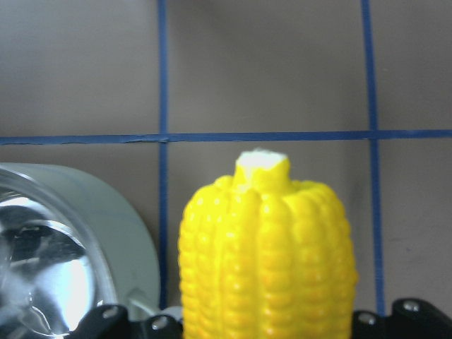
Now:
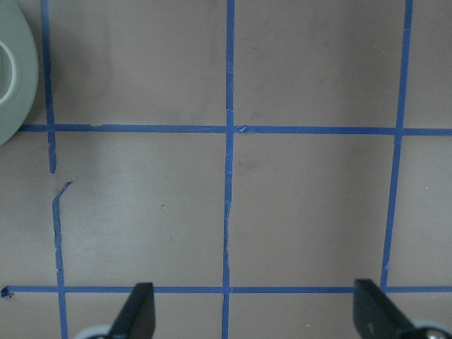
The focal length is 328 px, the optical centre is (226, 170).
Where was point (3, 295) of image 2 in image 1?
out of view
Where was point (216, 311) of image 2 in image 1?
out of view
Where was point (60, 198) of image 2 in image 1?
out of view
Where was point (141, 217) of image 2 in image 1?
out of view
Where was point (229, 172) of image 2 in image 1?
out of view
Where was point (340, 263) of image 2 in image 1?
out of view
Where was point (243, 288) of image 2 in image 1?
out of view
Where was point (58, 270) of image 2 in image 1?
out of view
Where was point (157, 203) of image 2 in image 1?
out of view
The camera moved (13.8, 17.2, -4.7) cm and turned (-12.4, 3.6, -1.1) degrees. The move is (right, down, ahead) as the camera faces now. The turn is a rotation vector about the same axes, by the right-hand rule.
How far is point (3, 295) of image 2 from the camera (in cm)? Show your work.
Same point in image 1: out of view, so can't triangulate
Depth ≈ 48.6 cm
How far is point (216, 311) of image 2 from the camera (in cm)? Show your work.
Same point in image 1: out of view, so can't triangulate
Depth ≈ 50.0 cm
